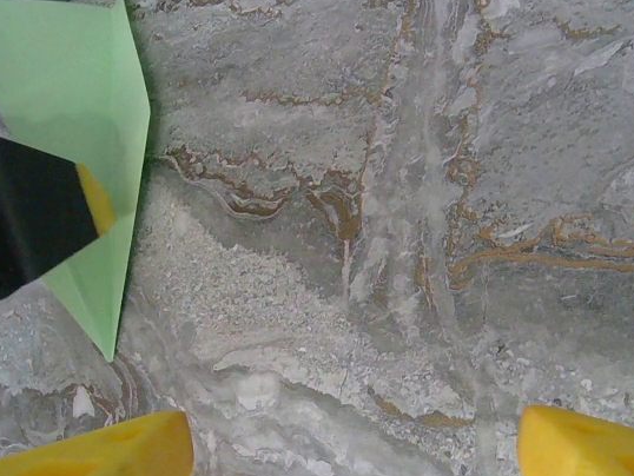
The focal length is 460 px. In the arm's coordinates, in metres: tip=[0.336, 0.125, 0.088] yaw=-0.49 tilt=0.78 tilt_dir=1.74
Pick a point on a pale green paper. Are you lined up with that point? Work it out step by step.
Pale green paper: pixel (59, 63)
Where the gripper would land if lowered straight down: (466, 387)
Offset right in the image ≈ -0.235 m
Offset up in the image ≈ 0.184 m
Image right, in the arm's axes = (cos(yaw), sin(yaw)) = (cos(-0.49), sin(-0.49)) = (0.882, -0.471)
Image up, in the arm's axes = (-sin(yaw), cos(yaw)) = (0.471, 0.882)
Move = offset right · image right + offset up · image up = -0.235 · (0.882, -0.471) + 0.184 · (0.471, 0.882) = (-0.121, 0.273) m
Goal = tip + move = (0.336, 0.125) + (-0.121, 0.273) = (0.215, 0.398) m
Distance to move = √((-0.121)² + 0.273²) = 0.299 m
Lined up (within 0.02 m)? 0.299 ≥ 0.02, so no
